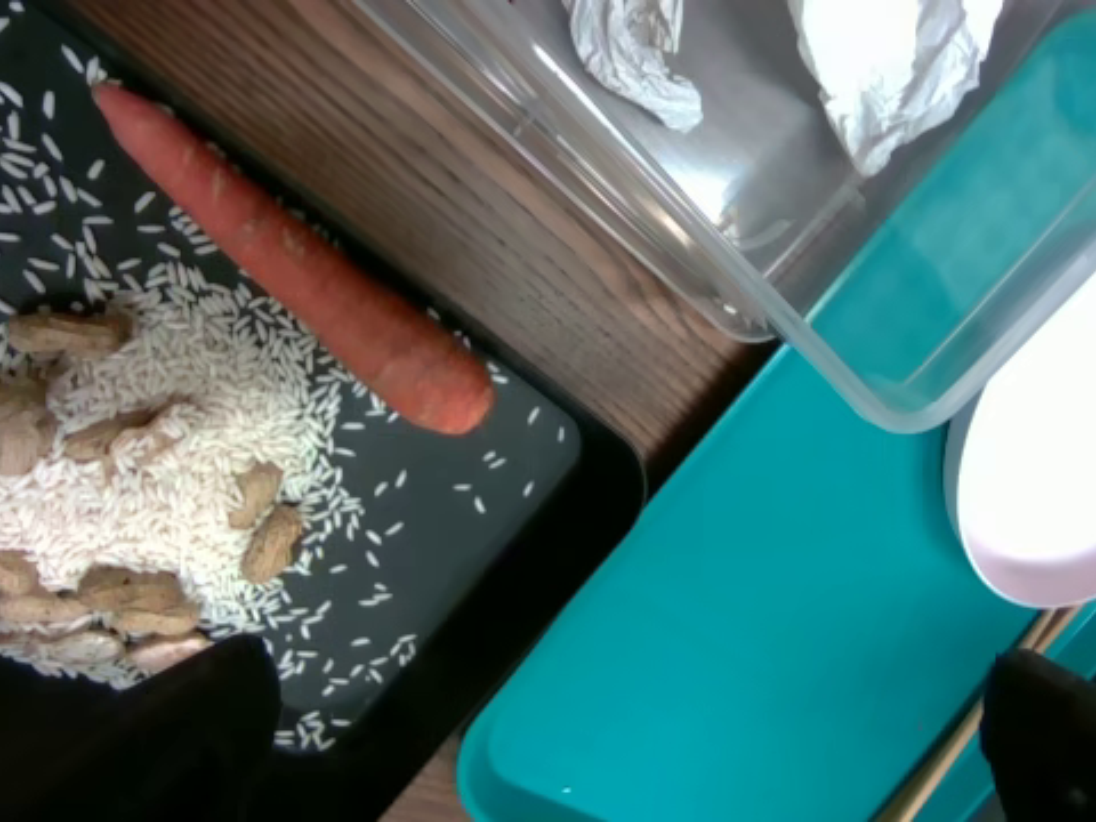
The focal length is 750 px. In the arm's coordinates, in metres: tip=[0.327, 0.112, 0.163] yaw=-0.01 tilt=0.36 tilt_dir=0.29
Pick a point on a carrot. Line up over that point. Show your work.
Carrot: at (389, 343)
Spot straight below the gripper: (468, 371)
Gap right in the picture ≈ -0.021 m
Gap up in the picture ≈ 0.010 m
Picture right, in the arm's axes = (cos(yaw), sin(yaw)) = (cos(-0.01), sin(-0.01)) = (1.000, -0.010)
Picture up, in the arm's axes = (-sin(yaw), cos(yaw)) = (0.010, 1.000)
Move = gap right × picture right + gap up × picture up = -0.021 × (1.000, -0.010) + 0.010 × (0.010, 1.000) = (-0.021, 0.010) m
New position = tip + move = (0.327, 0.112) + (-0.021, 0.010) = (0.306, 0.122) m
Length of the move = √((-0.021)² + 0.010²) = 0.023 m
Already lined up (within 0.02 m)? 0.023 ≥ 0.02, so no
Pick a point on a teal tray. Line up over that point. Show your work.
Teal tray: at (745, 683)
Spot straight below the gripper: (468, 371)
Gap right in the picture ≈ 0.119 m
Gap up in the picture ≈ -0.169 m
Picture right, in the arm's axes = (cos(yaw), sin(yaw)) = (cos(-0.01), sin(-0.01)) = (1.000, -0.010)
Picture up, in the arm's axes = (-sin(yaw), cos(yaw)) = (0.010, 1.000)
Move = gap right × picture right + gap up × picture up = 0.119 × (1.000, -0.010) + (-0.169) × (0.010, 1.000) = (0.117, -0.170) m
New position = tip + move = (0.327, 0.112) + (0.117, -0.170) = (0.444, -0.058) m
Length of the move = √(0.117² + (-0.170)²) = 0.206 m
Already lined up (within 0.02 m)? 0.206 ≥ 0.02, so no
